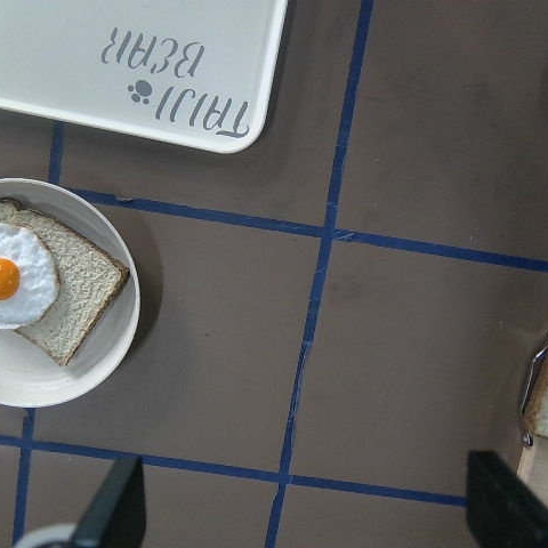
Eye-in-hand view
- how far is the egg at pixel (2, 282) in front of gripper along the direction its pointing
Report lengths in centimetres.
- ~28.3 centimetres.
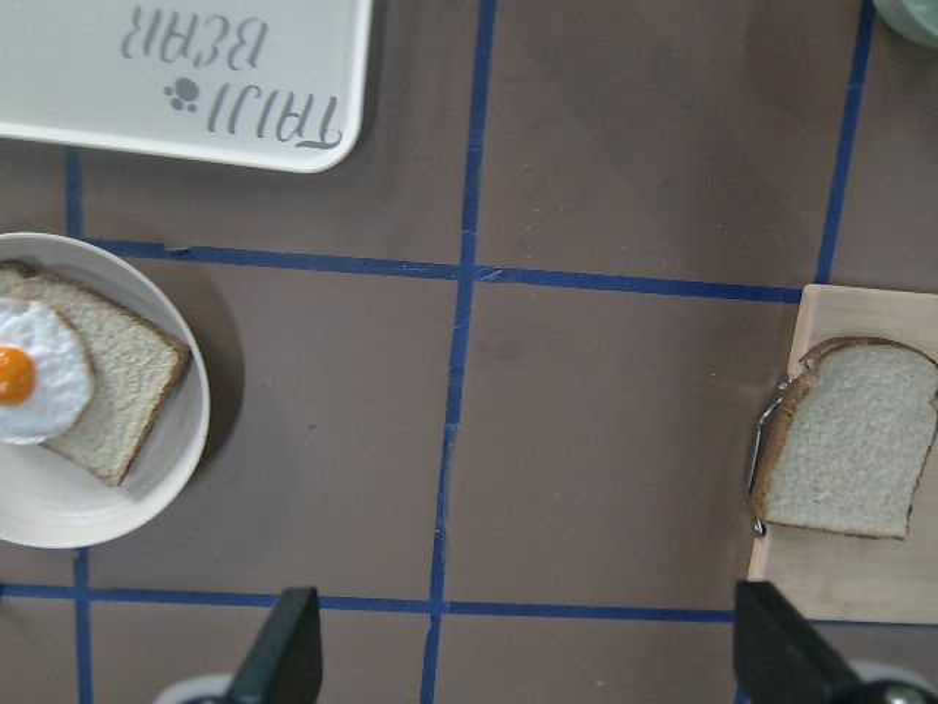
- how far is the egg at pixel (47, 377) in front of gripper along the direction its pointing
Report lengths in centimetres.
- ~25.2 centimetres.
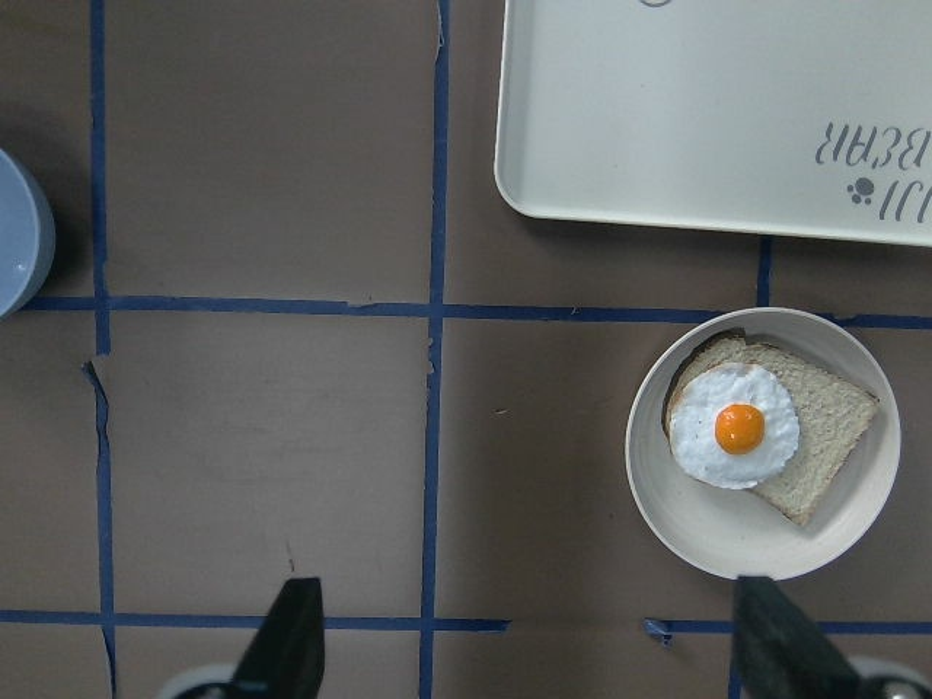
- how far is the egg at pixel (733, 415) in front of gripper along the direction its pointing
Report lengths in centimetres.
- ~31.4 centimetres.
